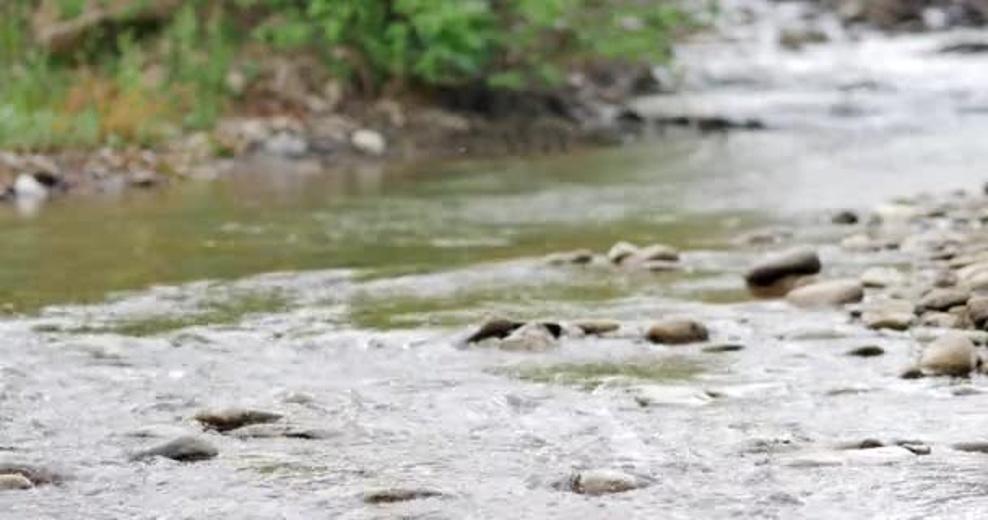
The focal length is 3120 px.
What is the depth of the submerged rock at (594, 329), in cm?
931.2
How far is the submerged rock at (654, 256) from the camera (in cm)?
1223.4
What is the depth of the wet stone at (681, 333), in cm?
901.6
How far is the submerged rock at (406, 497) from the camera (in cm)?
582.4
